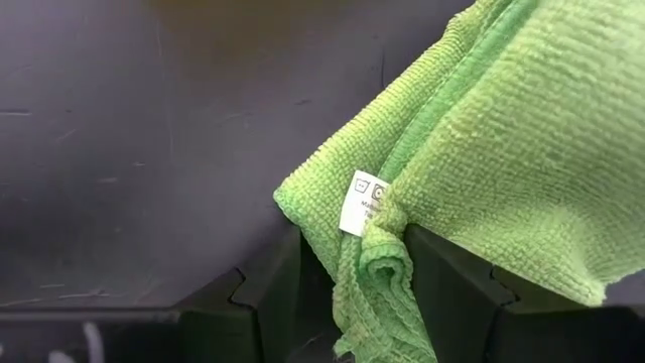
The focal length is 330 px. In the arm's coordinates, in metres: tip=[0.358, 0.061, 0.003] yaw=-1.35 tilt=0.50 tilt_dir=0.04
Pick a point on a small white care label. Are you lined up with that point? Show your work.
Small white care label: pixel (363, 200)
Where the gripper would land: (355, 241)
Error right in the picture ≈ 0.002 m
Error up in the picture ≈ 0.014 m
Picture right, in the arm's axes = (cos(yaw), sin(yaw)) = (cos(-1.35), sin(-1.35)) = (0.219, -0.976)
Picture up, in the arm's axes = (-sin(yaw), cos(yaw)) = (0.976, 0.219)
Move = error right * picture right + error up * picture up = 0.002 * (0.219, -0.976) + 0.014 * (0.976, 0.219) = (0.014, 0.001) m
New position = tip + move = (0.358, 0.061) + (0.014, 0.001) = (0.372, 0.062) m
Length of the move = sqrt(0.014^2 + 0.001^2) = 0.014 m
Lined up (within 0.02 m)? 0.014 < 0.02, so yes
